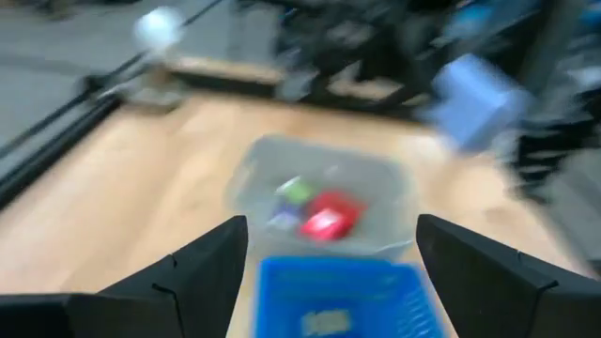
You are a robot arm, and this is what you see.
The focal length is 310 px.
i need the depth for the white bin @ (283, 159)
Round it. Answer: 15 in
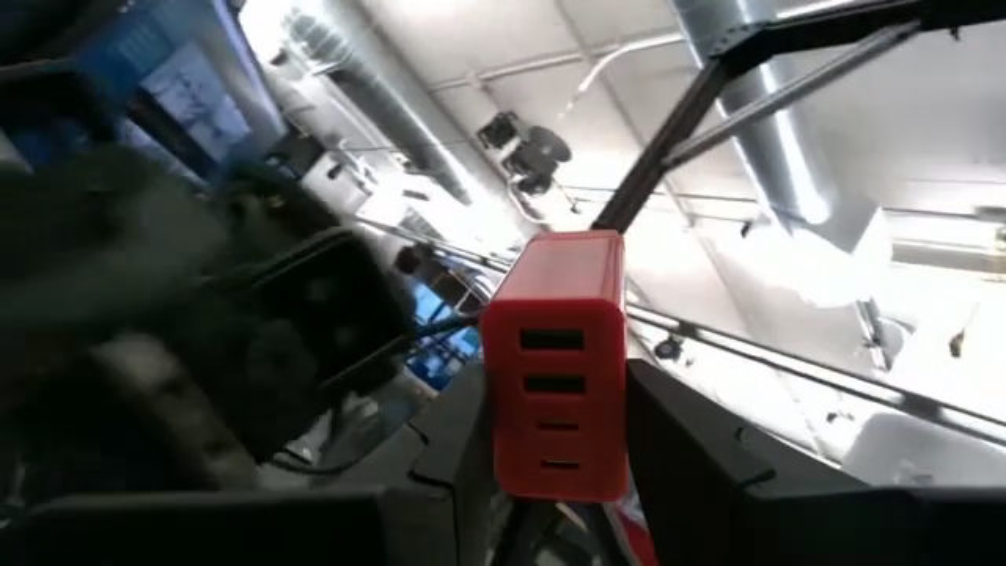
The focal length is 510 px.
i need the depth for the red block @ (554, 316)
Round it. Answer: 4 in
